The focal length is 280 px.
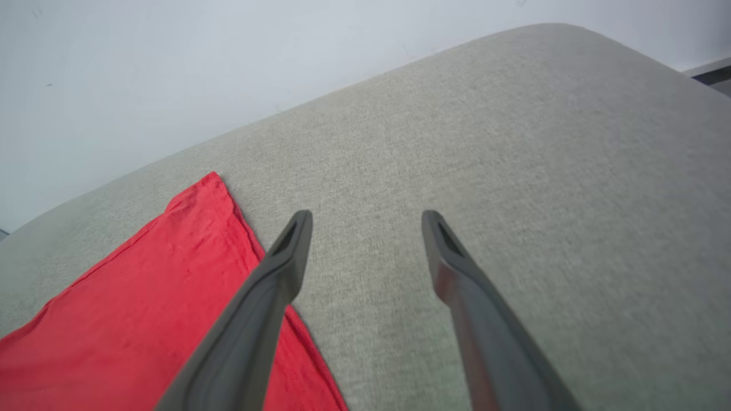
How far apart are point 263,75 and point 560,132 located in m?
0.50

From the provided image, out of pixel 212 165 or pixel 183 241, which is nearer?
pixel 183 241

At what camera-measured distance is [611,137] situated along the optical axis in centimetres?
18.9

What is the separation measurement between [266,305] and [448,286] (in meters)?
0.05

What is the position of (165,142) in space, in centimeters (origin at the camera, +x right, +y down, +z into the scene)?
(-44.0, -13.2, 59.8)

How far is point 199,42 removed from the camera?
471 millimetres

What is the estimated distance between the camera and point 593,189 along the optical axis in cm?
16.7

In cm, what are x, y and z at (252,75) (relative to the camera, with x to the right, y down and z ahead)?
(-21.4, -23.9, 51.8)

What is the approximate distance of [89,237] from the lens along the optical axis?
12.70 inches

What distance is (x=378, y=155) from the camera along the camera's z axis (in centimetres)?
24.5

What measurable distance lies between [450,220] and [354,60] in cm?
44.0

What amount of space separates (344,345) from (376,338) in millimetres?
19

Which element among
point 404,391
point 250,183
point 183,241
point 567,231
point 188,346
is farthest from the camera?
point 250,183

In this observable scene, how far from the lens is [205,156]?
37.0cm

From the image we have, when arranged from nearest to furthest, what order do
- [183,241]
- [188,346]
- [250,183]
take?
[188,346], [183,241], [250,183]

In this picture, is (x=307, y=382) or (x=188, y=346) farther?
(x=188, y=346)

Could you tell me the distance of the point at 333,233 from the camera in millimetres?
204

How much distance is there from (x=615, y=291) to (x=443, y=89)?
8.98 inches

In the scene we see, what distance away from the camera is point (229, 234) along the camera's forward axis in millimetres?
231

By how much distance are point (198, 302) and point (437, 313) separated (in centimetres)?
16.6

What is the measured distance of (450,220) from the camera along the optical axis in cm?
18.2

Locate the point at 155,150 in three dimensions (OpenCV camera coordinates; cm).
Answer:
(-47.3, -11.7, 60.9)

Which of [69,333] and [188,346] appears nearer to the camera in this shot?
[188,346]
